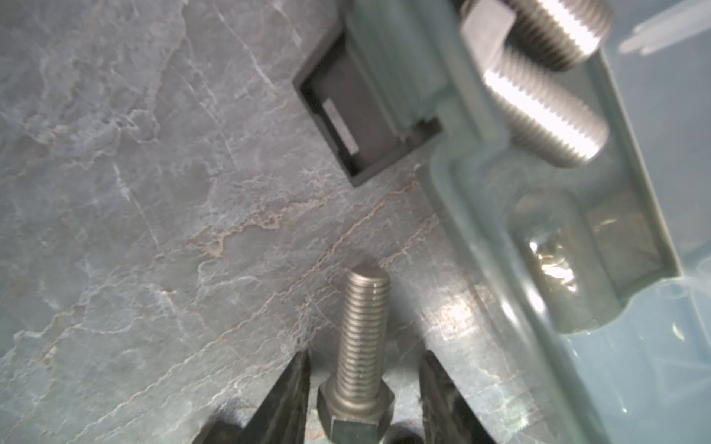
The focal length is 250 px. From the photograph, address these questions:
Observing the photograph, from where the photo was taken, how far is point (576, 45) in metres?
0.060

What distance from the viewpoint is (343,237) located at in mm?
84

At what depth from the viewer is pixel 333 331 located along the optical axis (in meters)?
0.091

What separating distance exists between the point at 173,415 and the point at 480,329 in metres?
0.124

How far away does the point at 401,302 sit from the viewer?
8.7 centimetres

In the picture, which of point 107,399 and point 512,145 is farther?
point 107,399

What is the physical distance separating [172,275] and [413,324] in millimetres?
87

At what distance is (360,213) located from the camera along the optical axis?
8.2 cm

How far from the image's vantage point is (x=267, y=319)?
0.300 feet

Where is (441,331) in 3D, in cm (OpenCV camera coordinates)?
(3.1, 3.7, 8.9)

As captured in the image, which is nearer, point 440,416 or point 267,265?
point 440,416

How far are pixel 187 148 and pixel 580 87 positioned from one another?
0.392ft

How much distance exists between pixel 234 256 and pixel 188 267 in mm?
17

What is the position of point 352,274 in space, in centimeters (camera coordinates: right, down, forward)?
(-0.1, 1.6, 8.0)

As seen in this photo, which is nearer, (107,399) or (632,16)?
(632,16)

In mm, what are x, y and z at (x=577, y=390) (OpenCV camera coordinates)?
(81, 58, 89)

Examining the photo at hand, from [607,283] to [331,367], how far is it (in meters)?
0.098

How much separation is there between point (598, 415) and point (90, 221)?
7.64 inches

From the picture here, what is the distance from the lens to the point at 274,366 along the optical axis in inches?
3.74

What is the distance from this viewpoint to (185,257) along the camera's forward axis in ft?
0.291

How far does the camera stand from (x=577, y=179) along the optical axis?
0.074 metres
